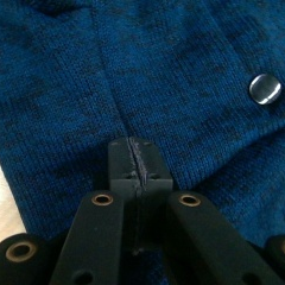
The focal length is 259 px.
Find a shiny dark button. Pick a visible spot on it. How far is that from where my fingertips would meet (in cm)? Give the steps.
Where the fingertips would meet: at (128, 159), depth: about 11.4 cm
Shiny dark button: at (265, 89), depth: about 12.7 cm
Forward = object depth - fingertip depth = 12.7 - 11.4 = 1.3 cm
Right of the fingertips: about 6.9 cm
Down from the fingertips: about -3.4 cm
Distance = sqrt(forward^2 + right^2 + down^2) = sqrt(1.3^2 + 6.9^2 + (-3.4)^2) = 7.8 cm
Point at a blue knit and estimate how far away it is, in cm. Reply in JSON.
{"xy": [188, 71], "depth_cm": 12.4}
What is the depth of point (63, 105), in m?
0.105
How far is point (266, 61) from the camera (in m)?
0.131
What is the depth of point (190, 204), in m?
0.072
